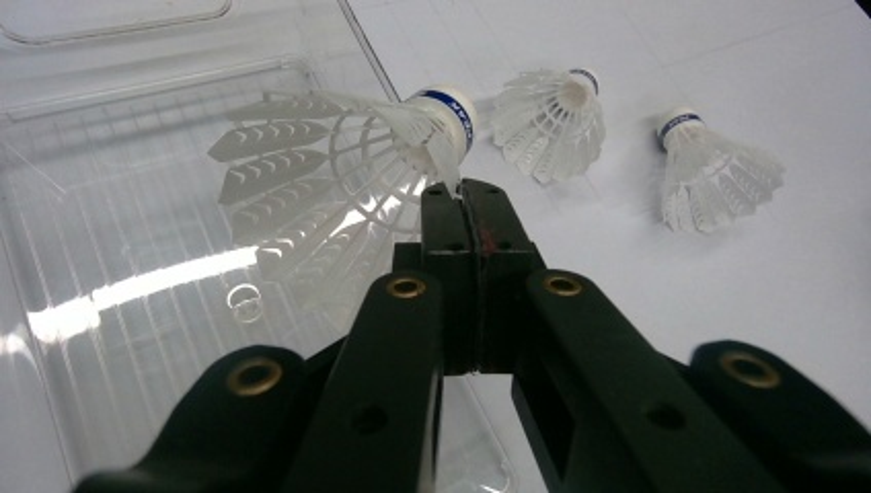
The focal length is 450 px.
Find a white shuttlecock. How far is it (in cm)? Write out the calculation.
Location: (549, 122)
Edge pixels: (541, 70), (556, 180)
Size in pixels = √((556 − 541)² + (180 − 70)²) = 111 px
Real size ≈ 6.3 cm
Distance from the camera = focal length × real size / size in pixels = 450 × 6.3 / 111 = 25.5 cm
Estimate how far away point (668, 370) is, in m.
0.060
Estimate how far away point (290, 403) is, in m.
0.057
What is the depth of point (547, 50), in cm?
30.5
